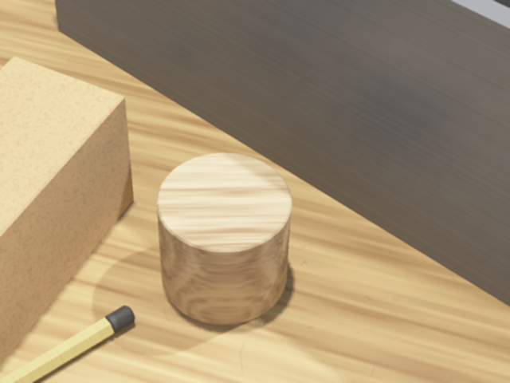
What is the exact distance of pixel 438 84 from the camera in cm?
36.8

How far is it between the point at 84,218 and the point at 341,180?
4.17 inches

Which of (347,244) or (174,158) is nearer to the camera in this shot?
(347,244)

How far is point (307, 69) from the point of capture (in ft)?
1.35

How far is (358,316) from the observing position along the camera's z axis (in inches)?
15.91

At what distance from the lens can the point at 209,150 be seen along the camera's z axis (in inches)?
18.27

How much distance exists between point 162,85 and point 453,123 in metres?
0.16

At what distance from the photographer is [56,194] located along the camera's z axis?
37.8 centimetres

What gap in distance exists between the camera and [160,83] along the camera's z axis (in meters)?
0.48

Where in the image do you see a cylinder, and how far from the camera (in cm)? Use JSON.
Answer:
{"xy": [224, 237], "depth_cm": 37.2}

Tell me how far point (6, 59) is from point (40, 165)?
0.15 metres

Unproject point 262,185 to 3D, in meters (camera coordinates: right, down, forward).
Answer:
(0.003, -0.002, 0.390)

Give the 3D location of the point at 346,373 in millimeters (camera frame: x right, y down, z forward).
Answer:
(33, 66, 386)

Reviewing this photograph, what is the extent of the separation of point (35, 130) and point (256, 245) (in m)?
0.09

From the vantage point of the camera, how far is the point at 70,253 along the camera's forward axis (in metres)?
0.41

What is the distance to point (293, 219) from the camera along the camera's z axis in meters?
0.44

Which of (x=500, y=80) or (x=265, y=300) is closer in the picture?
(x=500, y=80)

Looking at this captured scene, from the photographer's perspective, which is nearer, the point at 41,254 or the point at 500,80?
the point at 500,80
